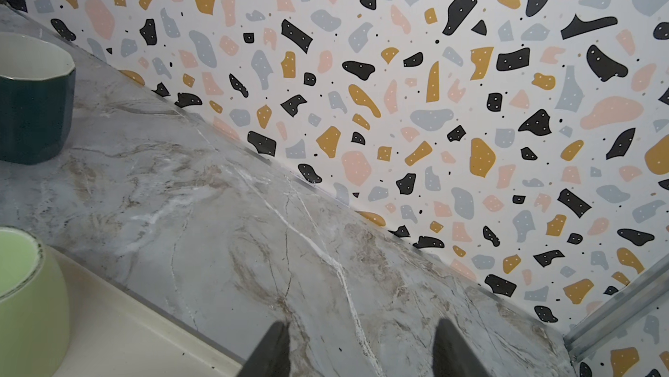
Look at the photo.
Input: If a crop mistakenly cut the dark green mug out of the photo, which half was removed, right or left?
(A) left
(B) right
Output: A
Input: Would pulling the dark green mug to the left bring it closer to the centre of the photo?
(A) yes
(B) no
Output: B
